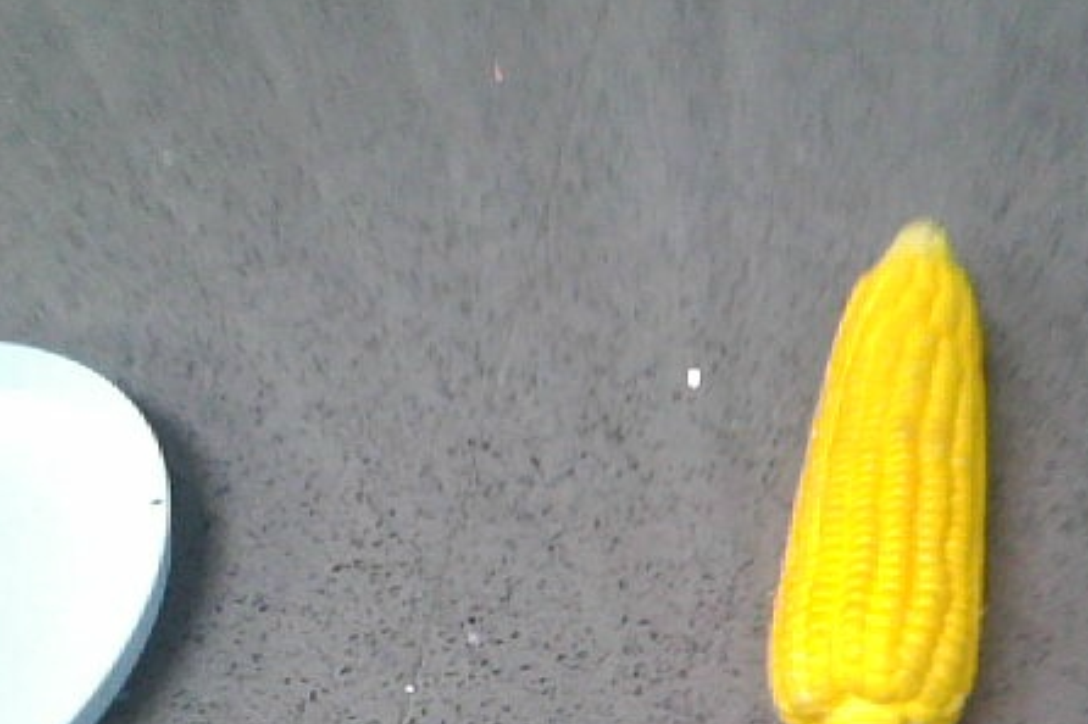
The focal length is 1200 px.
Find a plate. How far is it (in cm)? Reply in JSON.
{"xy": [59, 464], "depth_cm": 37.5}
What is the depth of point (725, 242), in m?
0.43
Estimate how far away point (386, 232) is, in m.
0.44
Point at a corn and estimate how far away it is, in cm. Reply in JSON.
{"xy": [876, 610], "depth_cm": 28.1}
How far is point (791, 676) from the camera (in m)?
0.28
